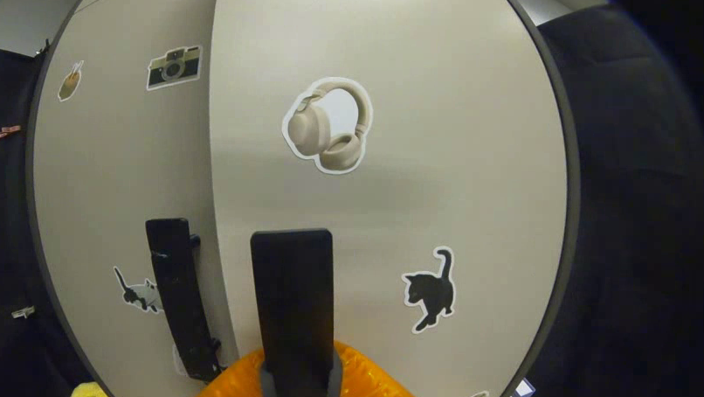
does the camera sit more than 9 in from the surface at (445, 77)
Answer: no
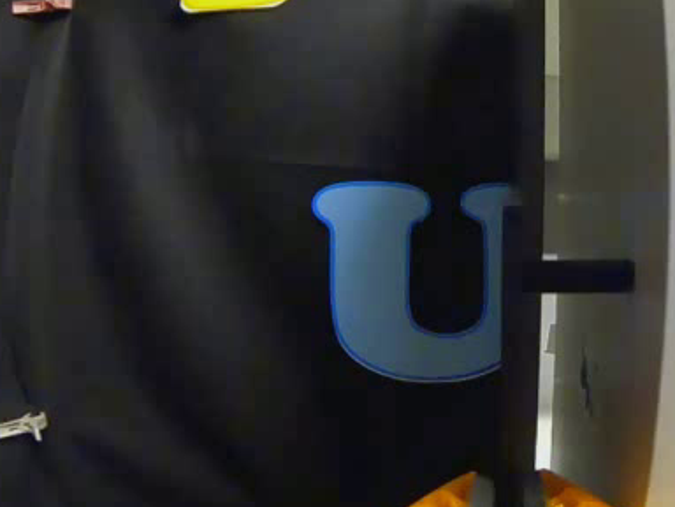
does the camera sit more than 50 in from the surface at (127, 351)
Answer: no
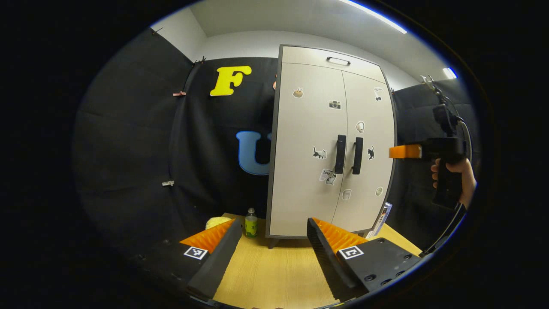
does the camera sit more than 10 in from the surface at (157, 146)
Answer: yes
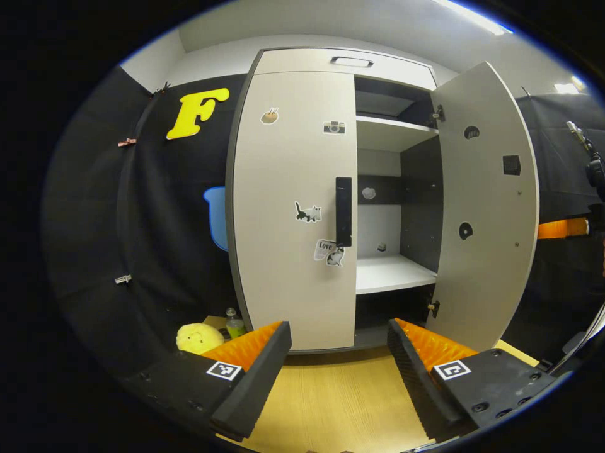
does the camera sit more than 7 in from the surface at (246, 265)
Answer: yes
